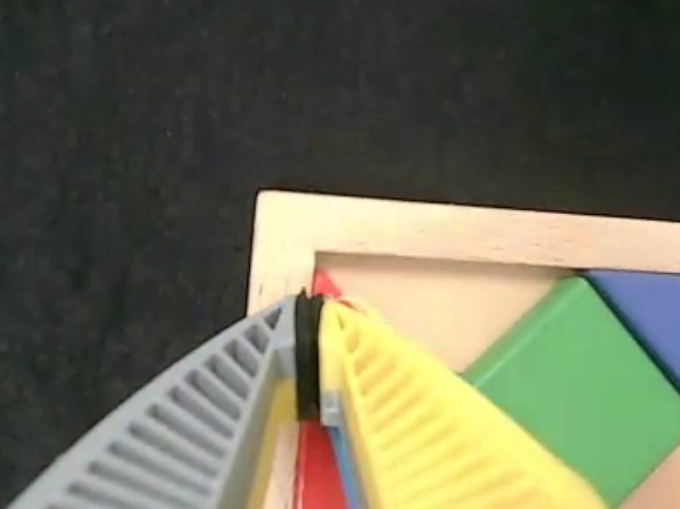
Question: Range to point (199,370)?
(A) 0.012 meters (B) 0.052 meters (C) 0.107 meters (D) 0.025 meters
Answer: (C) 0.107 meters

Question: Range to point (626,190)?
(A) 0.078 meters (B) 0.155 meters
Answer: (B) 0.155 meters

Question: Range to point (18,388)?
(A) 0.084 meters (B) 0.226 meters (C) 0.138 meters (D) 0.370 meters
Answer: (C) 0.138 meters

Question: Range to the green square @ (578,386)?
(A) 0.031 meters (B) 0.147 meters (C) 0.068 meters (D) 0.318 meters
Answer: (B) 0.147 meters

Question: Range to point (263,160)?
(A) 0.144 meters (B) 0.218 meters
Answer: (A) 0.144 meters

Question: Range to point (131,244)?
(A) 0.038 meters (B) 0.020 meters (C) 0.074 meters (D) 0.141 meters
Answer: (D) 0.141 meters

Question: Using depth, how far is point (199,370) from point (18,388)?
(A) 0.048 meters (B) 0.025 meters (C) 0.013 meters (D) 0.090 meters
Answer: (A) 0.048 meters

Question: depth of point (574,207)
(A) 0.017 meters (B) 0.154 meters (C) 0.035 meters (D) 0.073 meters
Answer: (B) 0.154 meters

